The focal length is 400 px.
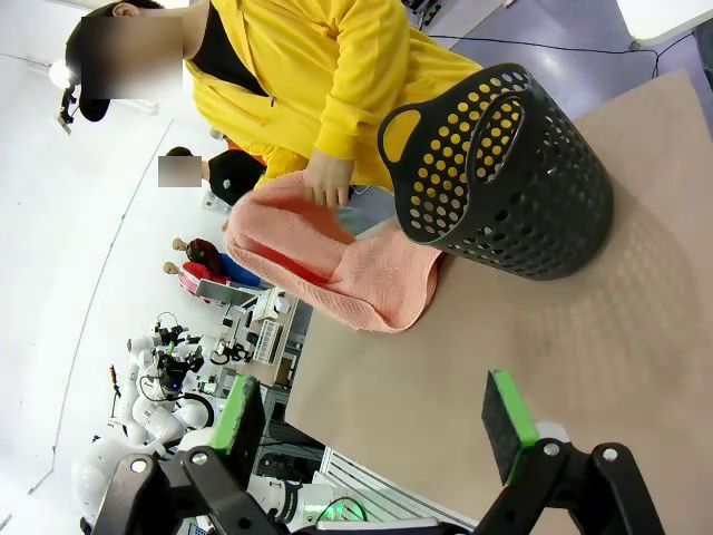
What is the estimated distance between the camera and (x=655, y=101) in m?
0.403

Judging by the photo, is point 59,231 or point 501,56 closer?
point 501,56

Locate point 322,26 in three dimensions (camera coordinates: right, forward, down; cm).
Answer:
(-6.5, 63.7, -45.5)

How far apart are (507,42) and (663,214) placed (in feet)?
9.061

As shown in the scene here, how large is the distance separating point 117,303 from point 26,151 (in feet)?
6.858

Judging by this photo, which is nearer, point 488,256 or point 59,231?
point 488,256

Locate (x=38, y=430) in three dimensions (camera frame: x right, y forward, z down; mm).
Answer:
(-3319, 3019, 1606)

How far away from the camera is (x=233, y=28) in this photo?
65.0 centimetres

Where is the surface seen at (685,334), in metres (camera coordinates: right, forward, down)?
(0.325, 0.303, 0.058)

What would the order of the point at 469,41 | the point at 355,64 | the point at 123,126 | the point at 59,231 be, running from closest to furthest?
the point at 355,64 < the point at 469,41 < the point at 59,231 < the point at 123,126

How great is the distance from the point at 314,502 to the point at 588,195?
3.315 ft

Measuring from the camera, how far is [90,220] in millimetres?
3567

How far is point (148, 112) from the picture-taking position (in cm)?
389.7

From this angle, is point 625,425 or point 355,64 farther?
point 355,64

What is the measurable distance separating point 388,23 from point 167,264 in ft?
12.775

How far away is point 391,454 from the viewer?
0.672m

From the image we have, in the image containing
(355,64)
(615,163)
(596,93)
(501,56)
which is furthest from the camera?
(501,56)

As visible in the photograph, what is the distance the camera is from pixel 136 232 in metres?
3.789

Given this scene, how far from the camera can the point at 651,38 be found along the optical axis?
1.390 ft

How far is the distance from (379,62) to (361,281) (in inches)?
16.93

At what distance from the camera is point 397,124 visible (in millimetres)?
729

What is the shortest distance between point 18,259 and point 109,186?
1298 mm

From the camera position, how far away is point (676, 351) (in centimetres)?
30.7
